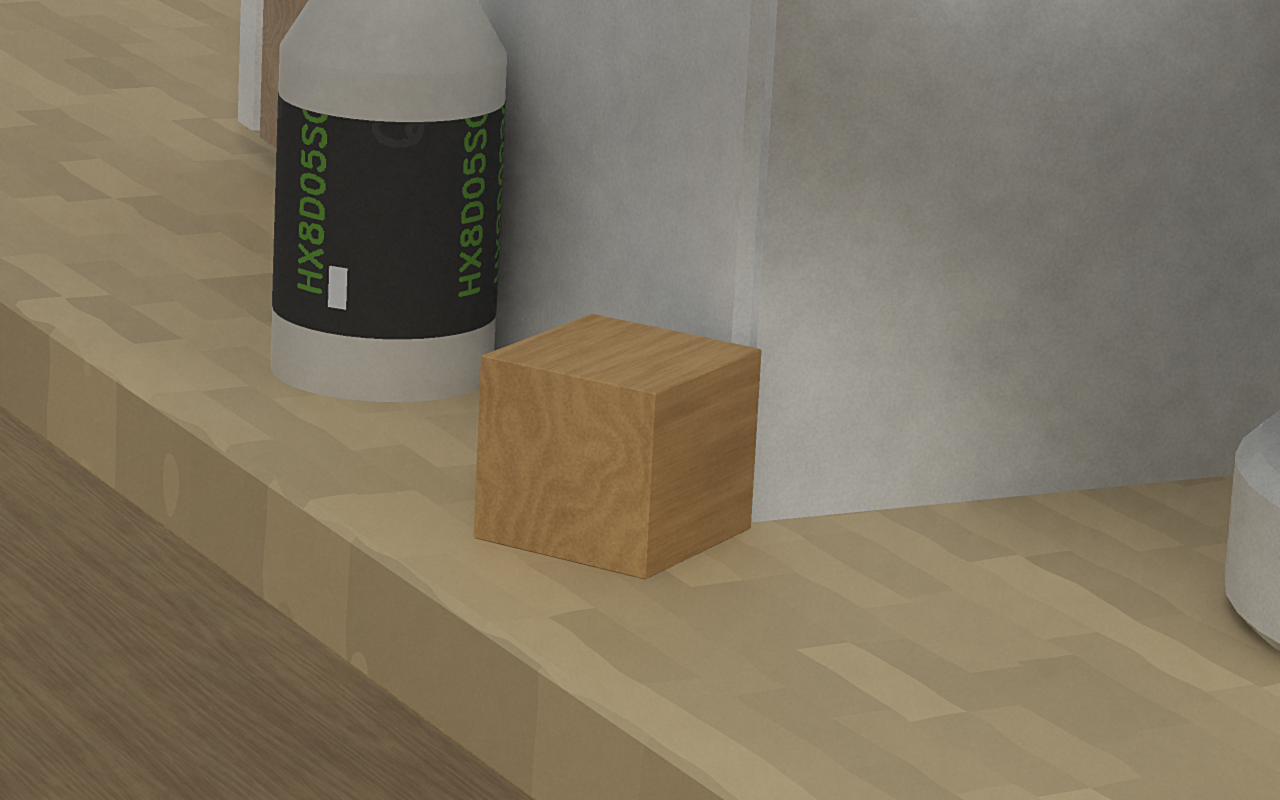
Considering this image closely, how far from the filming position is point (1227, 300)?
102.1cm

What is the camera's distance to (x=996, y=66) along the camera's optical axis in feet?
3.21

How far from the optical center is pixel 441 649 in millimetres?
930

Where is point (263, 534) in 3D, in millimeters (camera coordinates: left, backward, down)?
(82, -1003, 29)

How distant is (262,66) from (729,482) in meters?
0.33

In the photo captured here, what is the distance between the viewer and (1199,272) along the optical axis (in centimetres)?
101.6

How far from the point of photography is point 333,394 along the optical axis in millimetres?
1058

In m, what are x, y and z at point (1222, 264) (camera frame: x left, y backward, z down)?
(-0.129, -1.018, -0.030)

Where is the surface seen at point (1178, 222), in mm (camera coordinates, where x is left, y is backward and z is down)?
(-118, -1010, -39)

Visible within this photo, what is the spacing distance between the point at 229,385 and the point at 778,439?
0.490ft

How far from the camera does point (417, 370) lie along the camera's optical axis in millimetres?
1056

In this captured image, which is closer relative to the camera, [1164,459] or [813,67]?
[813,67]

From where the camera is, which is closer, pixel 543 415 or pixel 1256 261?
pixel 543 415

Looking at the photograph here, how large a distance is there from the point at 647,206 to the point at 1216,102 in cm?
12.6

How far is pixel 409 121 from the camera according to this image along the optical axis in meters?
1.04

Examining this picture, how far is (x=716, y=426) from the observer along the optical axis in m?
0.96

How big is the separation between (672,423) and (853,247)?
0.211 feet

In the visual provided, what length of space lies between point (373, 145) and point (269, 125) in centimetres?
22.2

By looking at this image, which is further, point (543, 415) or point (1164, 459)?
point (1164, 459)

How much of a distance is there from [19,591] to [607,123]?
2039 millimetres

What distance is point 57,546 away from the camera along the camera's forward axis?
10.189 ft
